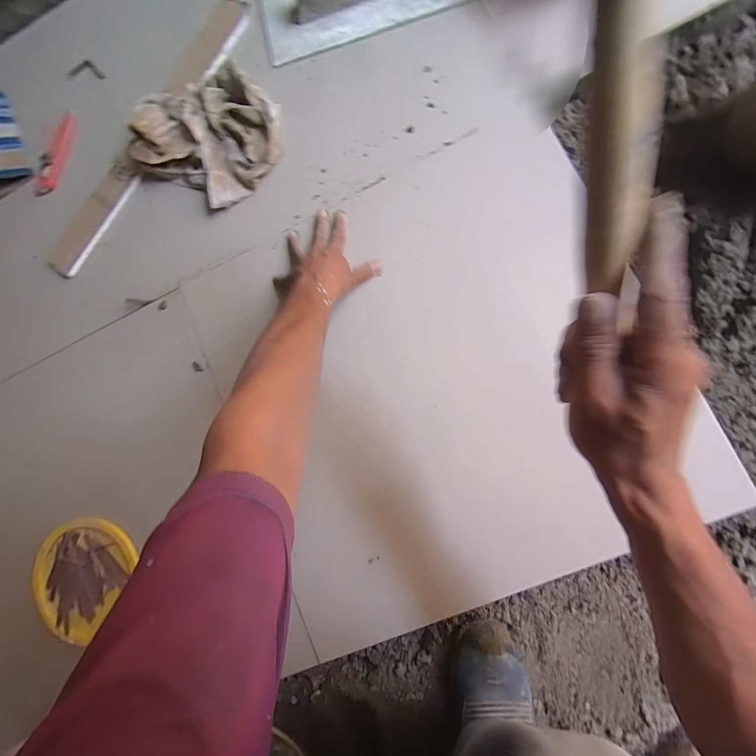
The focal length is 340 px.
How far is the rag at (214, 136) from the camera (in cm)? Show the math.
Edge pixels: (127, 143), (281, 143)
Real size ≈ 23.9 cm
Apparent size = 281 - 127 = 154 px
Distance from the camera = focal length × real size / apparent size = 340 × 23.9 / 154 = 52.8 cm
